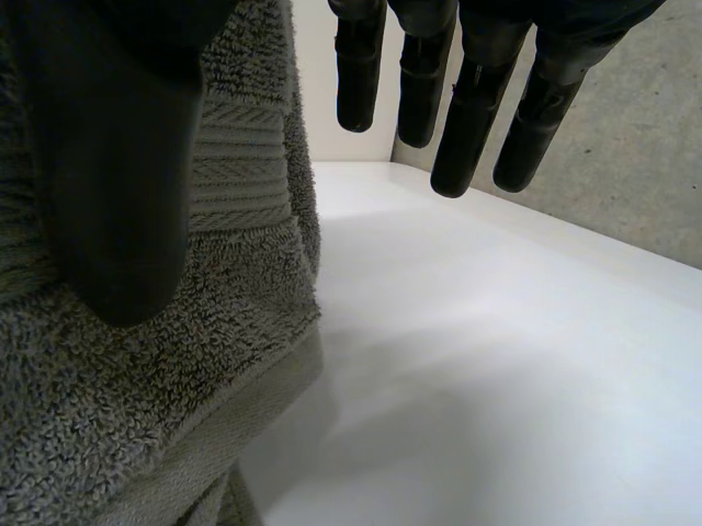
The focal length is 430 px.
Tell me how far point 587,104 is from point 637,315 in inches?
13.63

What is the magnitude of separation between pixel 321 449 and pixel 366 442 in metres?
0.020

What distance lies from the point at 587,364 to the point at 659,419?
49 millimetres

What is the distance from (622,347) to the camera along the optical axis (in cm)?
30.2

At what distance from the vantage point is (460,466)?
182 mm

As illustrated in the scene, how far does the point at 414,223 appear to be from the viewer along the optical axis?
0.501 m

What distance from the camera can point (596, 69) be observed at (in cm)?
56.1

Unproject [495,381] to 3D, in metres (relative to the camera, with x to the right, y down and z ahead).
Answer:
(0.083, 0.069, 0.242)

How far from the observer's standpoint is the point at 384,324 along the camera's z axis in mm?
282

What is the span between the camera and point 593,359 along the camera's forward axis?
0.280 meters

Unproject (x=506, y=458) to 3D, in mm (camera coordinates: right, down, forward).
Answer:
(71, 89, 192)

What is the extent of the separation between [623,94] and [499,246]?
0.277 m

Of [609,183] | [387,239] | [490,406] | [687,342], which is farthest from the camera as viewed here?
[609,183]

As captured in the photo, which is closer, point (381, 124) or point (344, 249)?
point (344, 249)

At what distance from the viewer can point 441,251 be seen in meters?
0.427

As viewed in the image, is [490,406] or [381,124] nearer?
[490,406]

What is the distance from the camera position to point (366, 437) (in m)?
0.189
